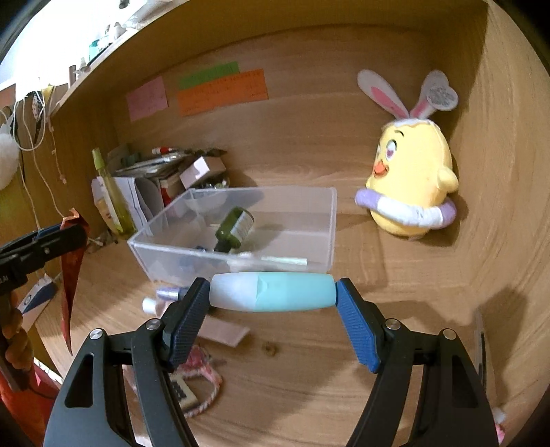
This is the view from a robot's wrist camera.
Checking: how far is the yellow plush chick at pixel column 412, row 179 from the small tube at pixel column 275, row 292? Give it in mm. 225 mm
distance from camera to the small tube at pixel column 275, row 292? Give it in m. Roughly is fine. 0.11 m
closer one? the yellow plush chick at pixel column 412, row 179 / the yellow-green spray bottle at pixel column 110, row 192 The yellow plush chick
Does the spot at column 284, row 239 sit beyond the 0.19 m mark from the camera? Yep
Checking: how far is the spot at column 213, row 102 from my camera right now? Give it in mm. 370 mm
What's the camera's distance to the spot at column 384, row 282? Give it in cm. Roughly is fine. 23 cm
